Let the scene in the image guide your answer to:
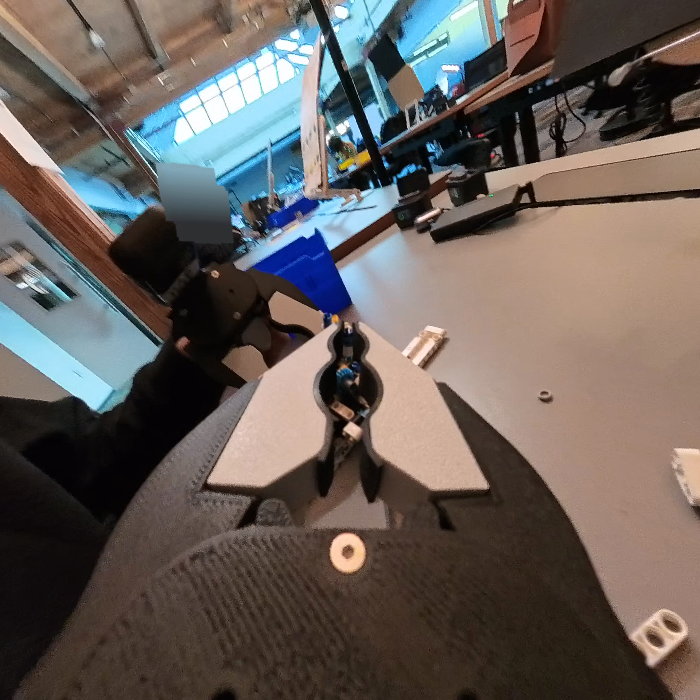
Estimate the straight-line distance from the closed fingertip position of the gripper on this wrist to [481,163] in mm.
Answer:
568

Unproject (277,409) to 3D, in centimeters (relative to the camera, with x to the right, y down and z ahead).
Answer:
(-2.1, 1.7, 8.3)

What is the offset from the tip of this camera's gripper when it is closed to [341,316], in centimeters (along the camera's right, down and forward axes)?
(-1.3, -3.8, 30.5)

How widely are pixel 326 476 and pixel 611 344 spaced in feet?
0.75

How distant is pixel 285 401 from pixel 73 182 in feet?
21.90

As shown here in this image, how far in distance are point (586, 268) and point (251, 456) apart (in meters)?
0.33

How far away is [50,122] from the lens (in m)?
4.25

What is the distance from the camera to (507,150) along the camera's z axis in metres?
2.13

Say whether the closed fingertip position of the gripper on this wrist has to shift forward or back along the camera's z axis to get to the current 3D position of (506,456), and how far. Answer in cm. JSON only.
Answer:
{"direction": "back", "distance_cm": 8.2}

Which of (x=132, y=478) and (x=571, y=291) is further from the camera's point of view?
(x=132, y=478)

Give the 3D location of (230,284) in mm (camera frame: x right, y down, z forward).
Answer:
(-100, -54, 246)

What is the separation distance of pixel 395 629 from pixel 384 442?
0.04 meters

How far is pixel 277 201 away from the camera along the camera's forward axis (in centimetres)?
248.6

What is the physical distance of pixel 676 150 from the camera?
354mm

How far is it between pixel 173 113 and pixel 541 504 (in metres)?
7.03

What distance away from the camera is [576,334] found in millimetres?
224

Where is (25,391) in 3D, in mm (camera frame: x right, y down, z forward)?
(-3250, 411, 2943)

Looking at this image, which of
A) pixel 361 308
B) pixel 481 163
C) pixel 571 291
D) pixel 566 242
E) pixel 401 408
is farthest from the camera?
pixel 481 163

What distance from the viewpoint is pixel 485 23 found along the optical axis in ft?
16.00

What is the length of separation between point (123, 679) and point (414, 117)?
3.15 meters

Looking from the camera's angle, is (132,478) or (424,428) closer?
(424,428)

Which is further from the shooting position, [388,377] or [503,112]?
[503,112]

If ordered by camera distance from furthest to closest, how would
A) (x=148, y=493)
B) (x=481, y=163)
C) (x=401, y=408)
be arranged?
(x=481, y=163)
(x=401, y=408)
(x=148, y=493)

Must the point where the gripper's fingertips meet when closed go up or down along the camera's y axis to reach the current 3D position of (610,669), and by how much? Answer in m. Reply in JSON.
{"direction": "down", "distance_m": 0.057}

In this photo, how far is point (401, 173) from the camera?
168.82 inches

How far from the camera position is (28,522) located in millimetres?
231

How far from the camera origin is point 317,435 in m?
0.08
